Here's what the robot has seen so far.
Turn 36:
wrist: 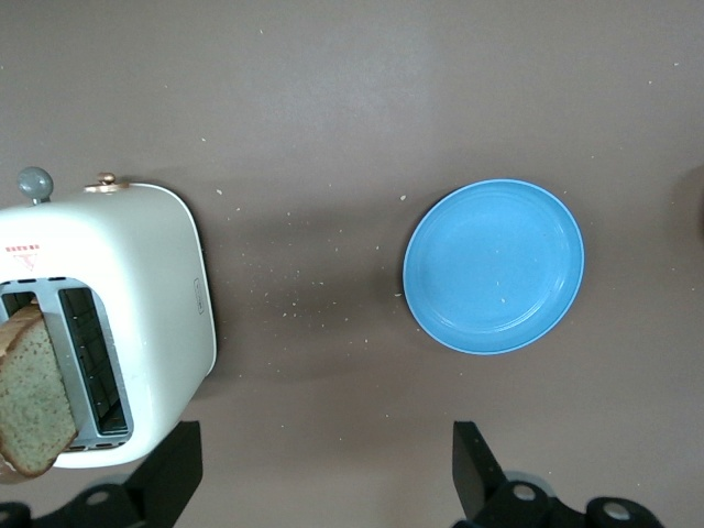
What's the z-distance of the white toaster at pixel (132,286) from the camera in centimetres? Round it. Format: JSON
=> {"result_cm": 33}
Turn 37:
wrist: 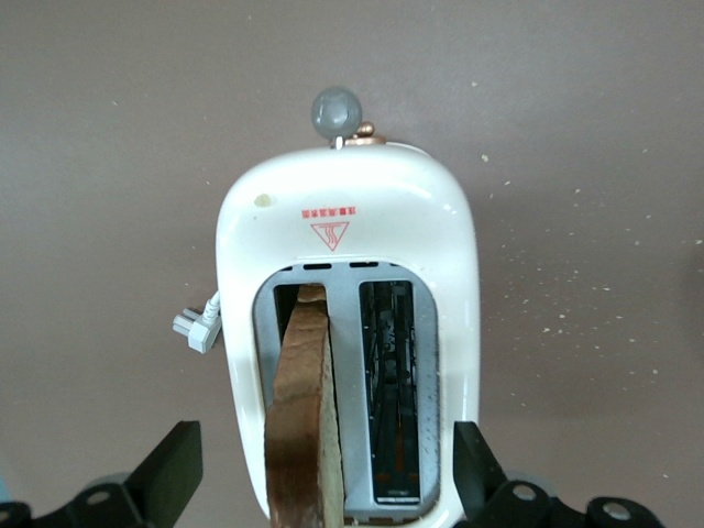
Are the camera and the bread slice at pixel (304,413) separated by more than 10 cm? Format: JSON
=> {"result": true}
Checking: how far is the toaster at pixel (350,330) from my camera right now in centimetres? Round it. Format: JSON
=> {"result_cm": 21}
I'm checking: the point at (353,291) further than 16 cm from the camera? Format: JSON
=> {"result": true}
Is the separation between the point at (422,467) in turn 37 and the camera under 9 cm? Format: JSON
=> {"result": false}
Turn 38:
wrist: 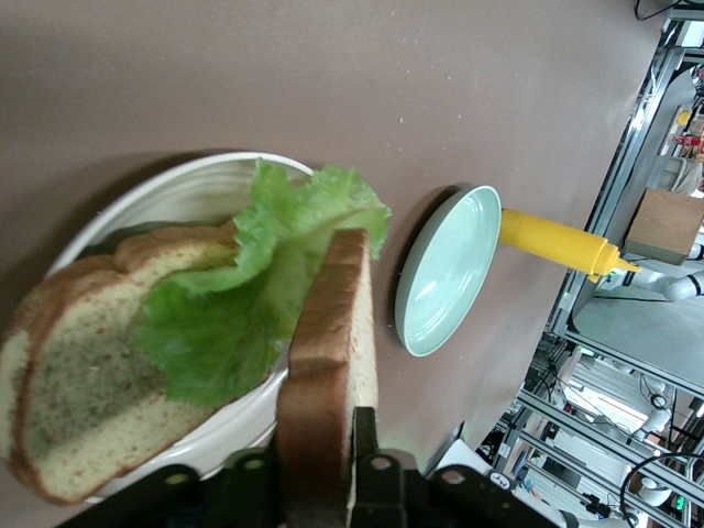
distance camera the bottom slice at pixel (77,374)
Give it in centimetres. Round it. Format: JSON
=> {"result_cm": 16}
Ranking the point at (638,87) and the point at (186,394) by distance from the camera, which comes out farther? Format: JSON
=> {"result": "point at (638,87)"}
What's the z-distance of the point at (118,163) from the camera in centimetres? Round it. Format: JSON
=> {"result_cm": 18}
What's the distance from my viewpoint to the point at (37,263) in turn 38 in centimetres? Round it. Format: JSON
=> {"result_cm": 17}
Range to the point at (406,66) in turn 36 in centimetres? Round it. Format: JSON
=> {"result_cm": 43}
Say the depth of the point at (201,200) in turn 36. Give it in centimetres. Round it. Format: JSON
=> {"result_cm": 46}
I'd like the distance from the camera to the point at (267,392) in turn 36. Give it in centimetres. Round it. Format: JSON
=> {"result_cm": 52}
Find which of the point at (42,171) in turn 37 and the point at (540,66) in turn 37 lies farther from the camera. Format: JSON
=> {"result": "point at (42,171) in turn 37"}
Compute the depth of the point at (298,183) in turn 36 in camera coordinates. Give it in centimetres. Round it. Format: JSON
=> {"result_cm": 46}
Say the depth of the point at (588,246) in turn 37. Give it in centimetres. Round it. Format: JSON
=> {"result_cm": 34}
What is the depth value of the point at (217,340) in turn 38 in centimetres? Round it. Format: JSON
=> {"result_cm": 19}
